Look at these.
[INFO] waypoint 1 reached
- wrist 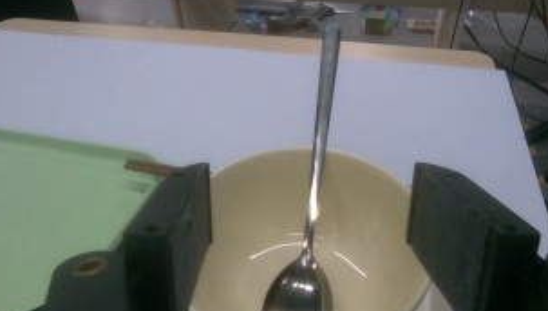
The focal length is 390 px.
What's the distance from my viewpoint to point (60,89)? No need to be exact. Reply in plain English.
Roughly 438 mm from the viewpoint.
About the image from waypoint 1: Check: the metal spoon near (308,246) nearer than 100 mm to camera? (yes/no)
no
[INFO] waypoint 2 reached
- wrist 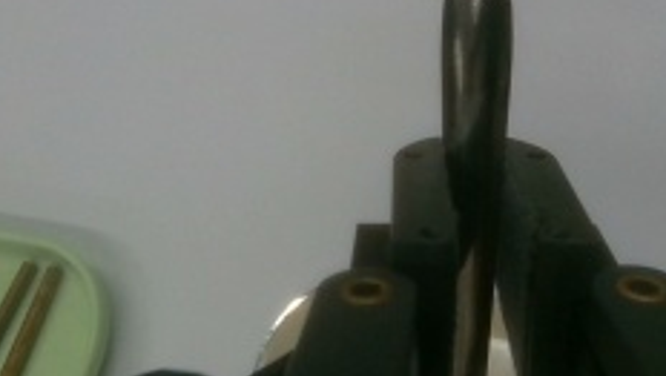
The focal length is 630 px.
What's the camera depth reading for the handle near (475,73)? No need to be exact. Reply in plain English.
Depth: 87 mm.
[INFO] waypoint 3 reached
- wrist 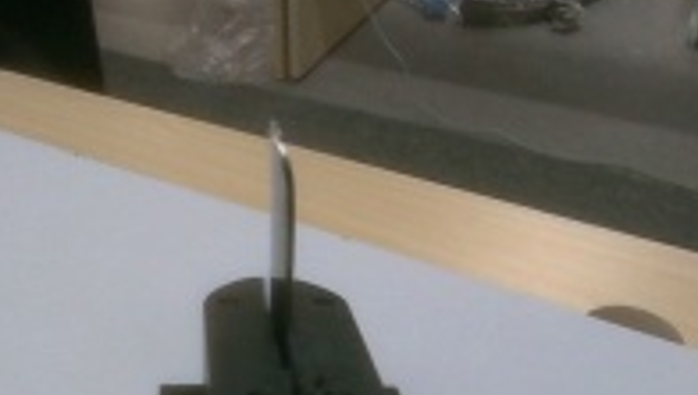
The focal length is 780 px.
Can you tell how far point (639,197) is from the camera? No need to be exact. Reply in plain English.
1687 mm from the camera.
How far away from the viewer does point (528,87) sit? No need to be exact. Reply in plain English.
Somewhere near 2018 mm.
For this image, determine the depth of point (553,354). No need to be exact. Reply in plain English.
369 mm, roughly.
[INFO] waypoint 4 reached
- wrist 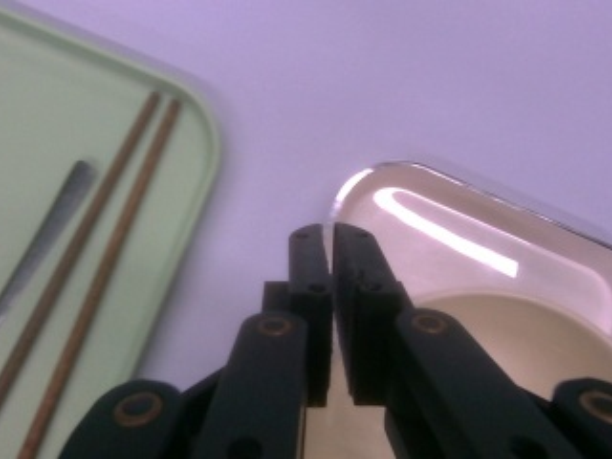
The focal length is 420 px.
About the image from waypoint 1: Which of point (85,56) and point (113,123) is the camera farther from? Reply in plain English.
Farther: point (85,56)
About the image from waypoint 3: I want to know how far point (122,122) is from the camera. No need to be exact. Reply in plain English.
It's about 572 mm away.
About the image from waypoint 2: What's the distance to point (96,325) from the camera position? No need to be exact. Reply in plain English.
It's roughly 214 mm from the lens.
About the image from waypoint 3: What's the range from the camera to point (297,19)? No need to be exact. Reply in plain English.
About 1925 mm.
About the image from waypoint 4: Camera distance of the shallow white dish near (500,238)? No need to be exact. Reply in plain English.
The shallow white dish near (500,238) sits about 194 mm away.
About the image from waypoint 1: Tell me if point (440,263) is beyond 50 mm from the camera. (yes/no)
yes
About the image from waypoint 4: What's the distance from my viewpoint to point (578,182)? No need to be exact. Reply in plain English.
196 mm, roughly.
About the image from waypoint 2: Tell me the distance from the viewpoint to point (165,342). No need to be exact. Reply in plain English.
Approximately 212 mm.
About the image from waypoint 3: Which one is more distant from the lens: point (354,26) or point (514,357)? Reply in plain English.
It's point (354,26).
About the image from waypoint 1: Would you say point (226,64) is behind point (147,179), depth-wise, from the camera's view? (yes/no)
yes
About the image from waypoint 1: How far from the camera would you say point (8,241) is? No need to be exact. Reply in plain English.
The camera is 265 mm from point (8,241).
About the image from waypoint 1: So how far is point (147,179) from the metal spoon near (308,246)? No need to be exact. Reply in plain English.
It's about 145 mm.
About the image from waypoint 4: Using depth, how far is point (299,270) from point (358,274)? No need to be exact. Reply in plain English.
Around 12 mm.
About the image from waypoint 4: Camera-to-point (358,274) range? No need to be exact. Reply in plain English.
Depth: 80 mm.
